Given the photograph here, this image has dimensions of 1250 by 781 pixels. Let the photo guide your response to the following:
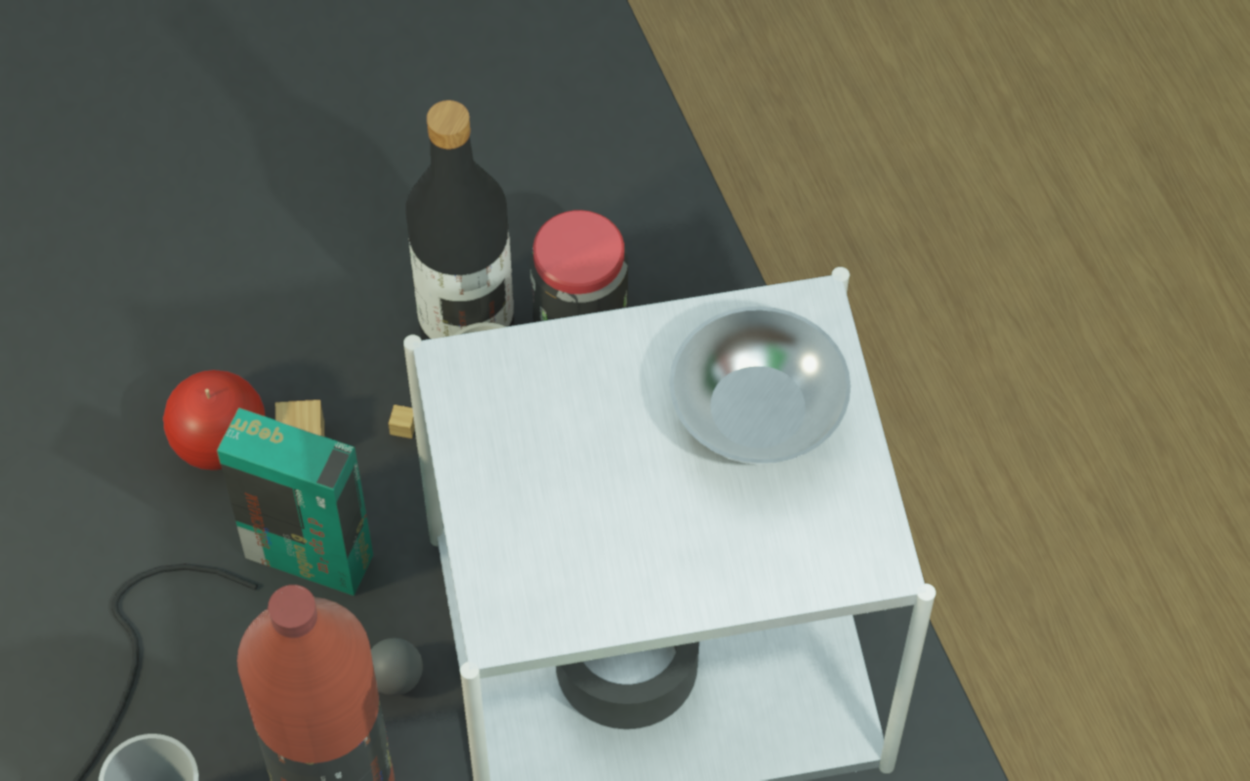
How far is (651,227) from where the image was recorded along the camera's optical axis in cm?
225.3

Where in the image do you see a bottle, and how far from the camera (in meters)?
(313, 691), 1.774 meters

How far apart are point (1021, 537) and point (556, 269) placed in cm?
87.7

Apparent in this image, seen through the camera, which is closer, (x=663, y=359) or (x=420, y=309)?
(x=663, y=359)

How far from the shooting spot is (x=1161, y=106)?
10.111ft

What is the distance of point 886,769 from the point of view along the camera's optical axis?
200.8cm

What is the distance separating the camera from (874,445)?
181.2cm

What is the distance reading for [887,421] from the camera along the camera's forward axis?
9.442 feet

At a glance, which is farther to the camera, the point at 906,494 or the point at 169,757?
the point at 906,494

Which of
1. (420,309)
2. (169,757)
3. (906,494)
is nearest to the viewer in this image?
(169,757)

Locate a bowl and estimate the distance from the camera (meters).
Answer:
[760,385], 1.830 meters

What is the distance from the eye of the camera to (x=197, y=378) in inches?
82.82

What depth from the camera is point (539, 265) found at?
211.1cm

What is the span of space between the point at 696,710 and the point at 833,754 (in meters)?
0.106

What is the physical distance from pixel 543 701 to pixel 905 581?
373mm

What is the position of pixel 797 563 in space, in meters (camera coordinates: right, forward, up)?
(0.112, 1.769, -0.113)

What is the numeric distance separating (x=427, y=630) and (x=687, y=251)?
0.398 metres

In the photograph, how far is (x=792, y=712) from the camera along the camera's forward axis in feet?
6.631

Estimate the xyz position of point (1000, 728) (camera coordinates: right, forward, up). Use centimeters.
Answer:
(37.3, 270.4, -33.6)
